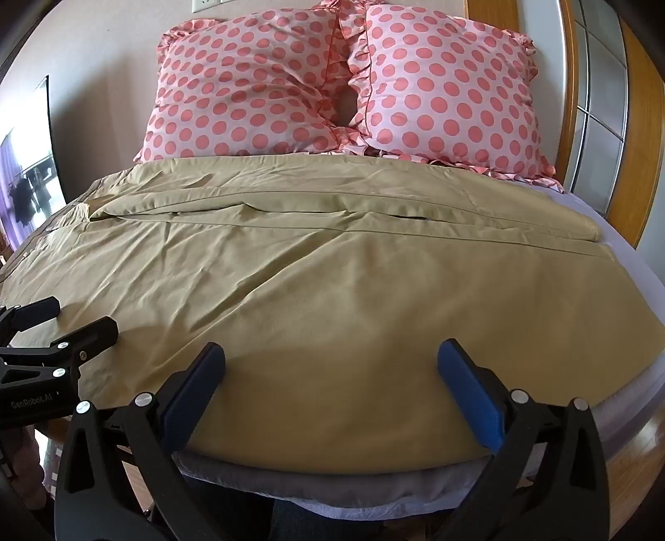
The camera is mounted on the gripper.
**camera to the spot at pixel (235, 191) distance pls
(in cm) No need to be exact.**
The camera is 24 cm from the spot at pixel (235, 191).

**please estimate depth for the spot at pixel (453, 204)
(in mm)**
Close to 239 mm.

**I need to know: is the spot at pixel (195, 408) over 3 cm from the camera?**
yes

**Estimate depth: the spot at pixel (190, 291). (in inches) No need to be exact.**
The spot at pixel (190, 291) sits about 6 in away.

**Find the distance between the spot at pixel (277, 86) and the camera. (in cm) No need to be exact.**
Roughly 40 cm from the viewpoint.

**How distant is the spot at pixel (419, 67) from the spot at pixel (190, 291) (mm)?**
Somewhere around 467 mm.

